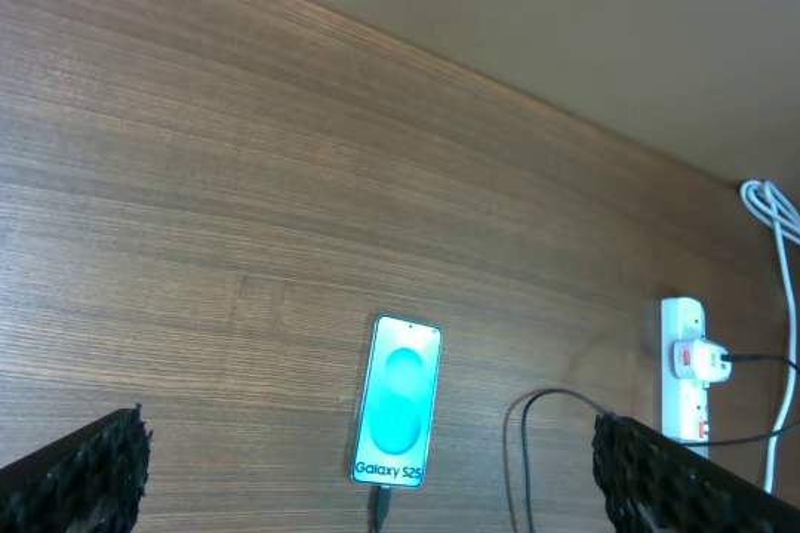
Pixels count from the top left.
1. Say how far the tool tip is from the phone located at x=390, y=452.
352 millimeters
